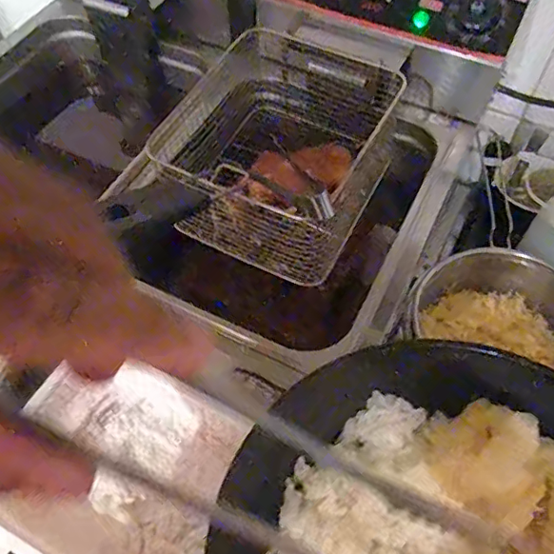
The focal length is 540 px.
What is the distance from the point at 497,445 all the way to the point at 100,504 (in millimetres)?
440

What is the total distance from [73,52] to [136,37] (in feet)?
0.399

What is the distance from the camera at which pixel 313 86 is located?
575mm

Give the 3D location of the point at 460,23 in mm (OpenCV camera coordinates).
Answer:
(181, -251, 538)

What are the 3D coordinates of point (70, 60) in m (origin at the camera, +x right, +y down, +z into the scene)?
(-0.280, -0.295, 0.741)

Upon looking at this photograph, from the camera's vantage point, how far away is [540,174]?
68.1 centimetres

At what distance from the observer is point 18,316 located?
0.813 metres

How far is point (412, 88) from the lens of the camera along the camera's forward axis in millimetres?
577

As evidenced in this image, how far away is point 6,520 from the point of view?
0.504 metres

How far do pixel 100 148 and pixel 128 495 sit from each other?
51.3 centimetres

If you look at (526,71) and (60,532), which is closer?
(60,532)

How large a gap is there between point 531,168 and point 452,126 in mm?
157

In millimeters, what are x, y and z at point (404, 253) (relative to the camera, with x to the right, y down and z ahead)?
(116, -21, 495)

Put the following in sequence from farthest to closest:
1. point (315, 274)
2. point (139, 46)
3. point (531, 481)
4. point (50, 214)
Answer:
1. point (50, 214)
2. point (139, 46)
3. point (315, 274)
4. point (531, 481)

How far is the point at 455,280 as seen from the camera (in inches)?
23.97

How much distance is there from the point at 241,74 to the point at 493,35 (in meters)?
0.260

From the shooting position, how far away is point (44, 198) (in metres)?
0.844

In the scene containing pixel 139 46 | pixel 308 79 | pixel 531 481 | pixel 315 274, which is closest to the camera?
pixel 531 481

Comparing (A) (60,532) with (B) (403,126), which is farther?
(B) (403,126)

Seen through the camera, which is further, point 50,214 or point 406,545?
point 50,214

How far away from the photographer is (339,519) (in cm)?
23.0

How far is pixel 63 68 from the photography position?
0.744 meters

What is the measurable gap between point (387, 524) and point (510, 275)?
43.4 cm
